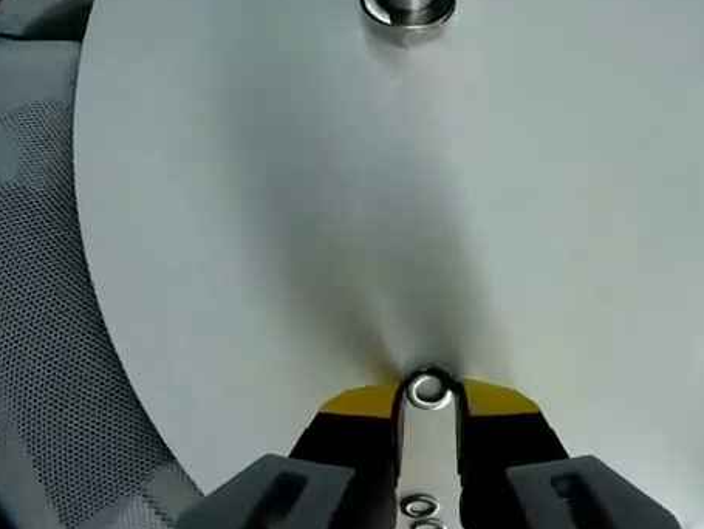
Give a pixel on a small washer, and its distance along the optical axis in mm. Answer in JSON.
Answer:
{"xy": [429, 389], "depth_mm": 119}

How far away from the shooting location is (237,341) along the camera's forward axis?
0.13 m

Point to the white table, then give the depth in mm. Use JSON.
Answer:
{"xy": [591, 174], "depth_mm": 100}

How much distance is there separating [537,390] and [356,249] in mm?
95

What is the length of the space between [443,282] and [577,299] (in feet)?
0.19

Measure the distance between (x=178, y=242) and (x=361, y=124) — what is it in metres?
0.09

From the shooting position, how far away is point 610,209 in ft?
0.33

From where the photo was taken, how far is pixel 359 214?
117mm

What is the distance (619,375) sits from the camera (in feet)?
0.35

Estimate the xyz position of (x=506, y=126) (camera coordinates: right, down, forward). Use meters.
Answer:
(0.056, -0.052, 0.105)

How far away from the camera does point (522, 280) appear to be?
4.34 inches

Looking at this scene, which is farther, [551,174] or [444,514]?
[444,514]

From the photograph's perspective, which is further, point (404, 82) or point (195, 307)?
point (195, 307)

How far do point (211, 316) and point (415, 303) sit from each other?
86 millimetres

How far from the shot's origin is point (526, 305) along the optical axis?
11.1 centimetres

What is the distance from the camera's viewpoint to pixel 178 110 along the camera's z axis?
12.6 centimetres

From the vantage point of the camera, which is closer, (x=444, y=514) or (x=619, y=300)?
(x=619, y=300)

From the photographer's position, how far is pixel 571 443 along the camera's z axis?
11.4 centimetres

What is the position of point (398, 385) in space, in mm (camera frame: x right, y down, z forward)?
(16, 45, 115)
